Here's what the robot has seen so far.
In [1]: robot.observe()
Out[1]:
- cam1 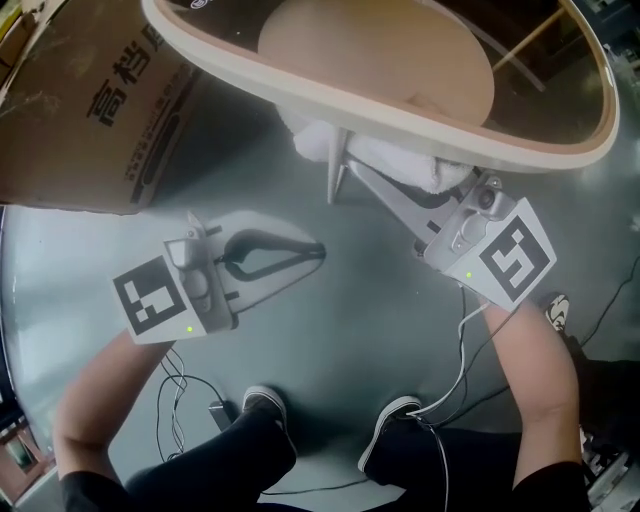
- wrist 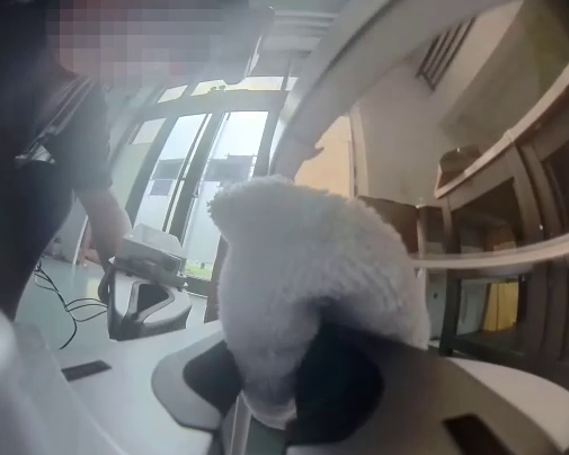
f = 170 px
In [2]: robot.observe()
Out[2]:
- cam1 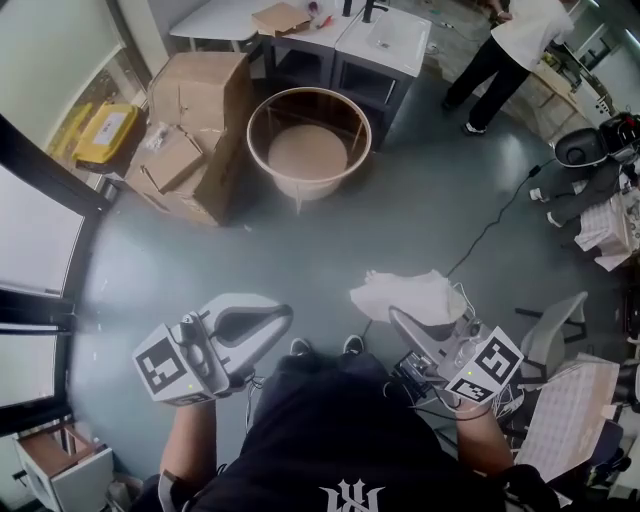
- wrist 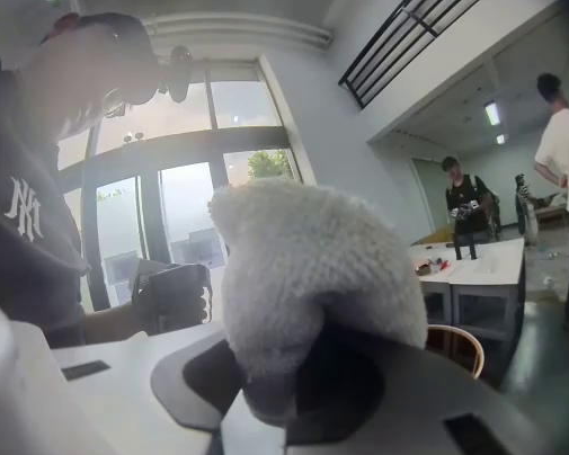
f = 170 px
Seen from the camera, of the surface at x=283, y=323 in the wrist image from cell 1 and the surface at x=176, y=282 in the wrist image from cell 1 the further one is the surface at x=176, y=282 in the wrist image from cell 1.
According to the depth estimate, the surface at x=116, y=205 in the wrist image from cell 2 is 1.742 m from the camera.
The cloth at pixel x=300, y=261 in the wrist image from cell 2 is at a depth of 0.066 m.
